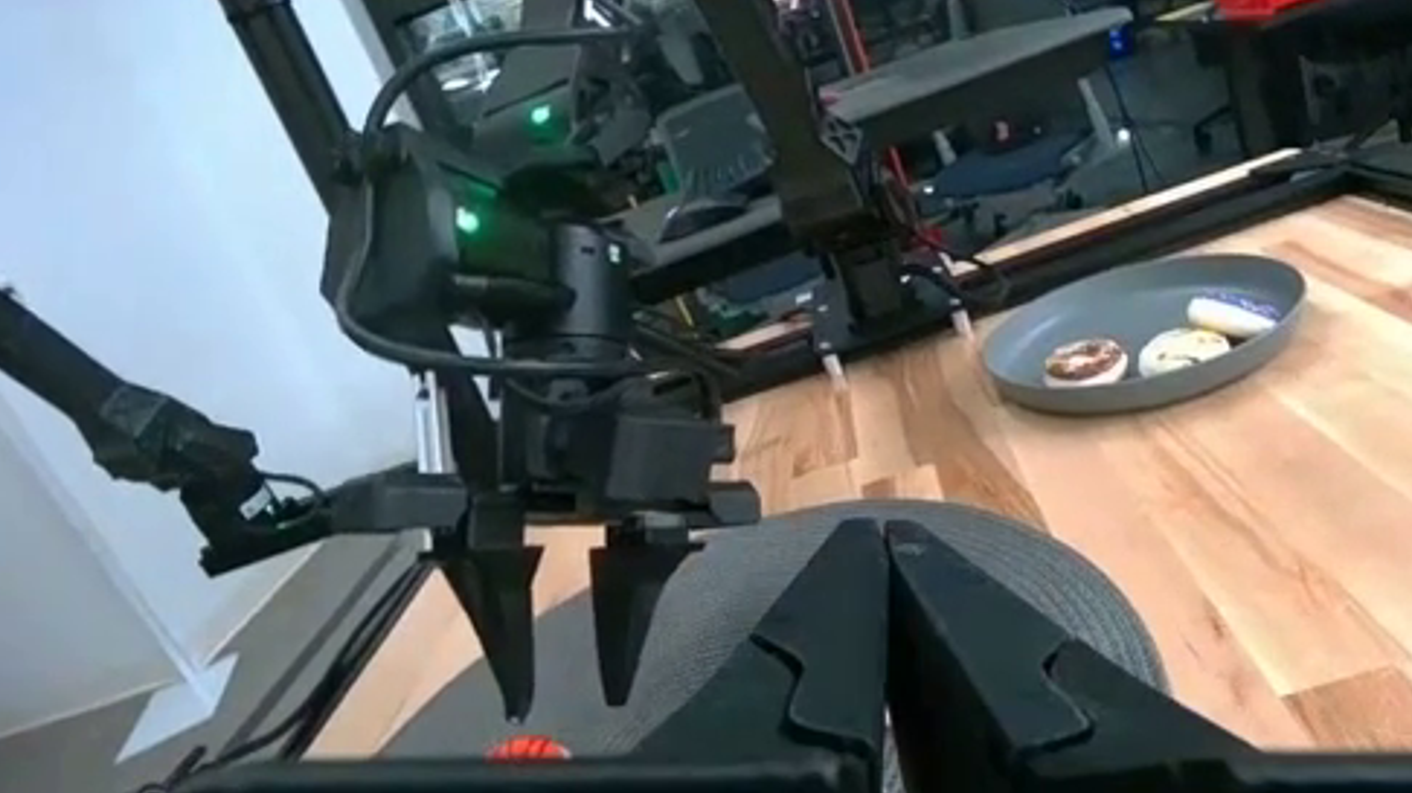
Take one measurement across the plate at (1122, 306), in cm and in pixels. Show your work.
Actual size ~ 18.4 cm
Edge pixels: (987, 368), (1301, 305)
Size in the image = sqrt((1301 - 987)**2 + (368 - 305)**2) = 320 px
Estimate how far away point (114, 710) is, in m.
2.75
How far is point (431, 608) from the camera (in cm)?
59.5
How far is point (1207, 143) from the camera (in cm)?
332.7
